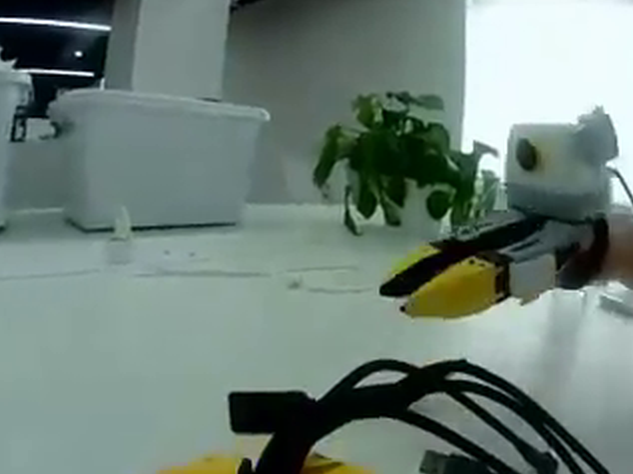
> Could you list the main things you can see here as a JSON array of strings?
["white plastic tub", "leafy green plant", "gripper with yellow and black fingers", "black cables", "white tabletop", "small white upright object", "ceiling lights"]
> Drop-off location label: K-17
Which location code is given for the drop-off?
K-17
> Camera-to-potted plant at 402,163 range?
0.857 m.
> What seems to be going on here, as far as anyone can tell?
A gripper held over a table; exact task unclear.
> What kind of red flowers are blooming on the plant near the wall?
No red flowers; just green leaves.
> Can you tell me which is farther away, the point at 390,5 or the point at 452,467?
The point at 390,5.
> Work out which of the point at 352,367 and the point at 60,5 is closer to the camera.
The point at 352,367.
